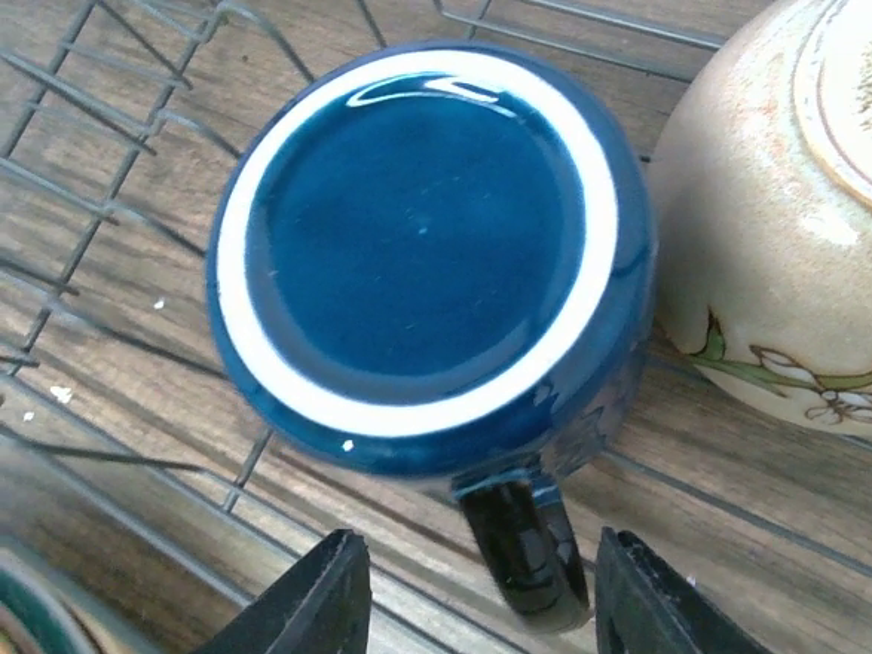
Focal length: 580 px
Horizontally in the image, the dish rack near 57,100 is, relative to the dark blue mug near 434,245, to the left.
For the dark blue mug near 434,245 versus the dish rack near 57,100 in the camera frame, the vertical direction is down.
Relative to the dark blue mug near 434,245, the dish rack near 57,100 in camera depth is farther.
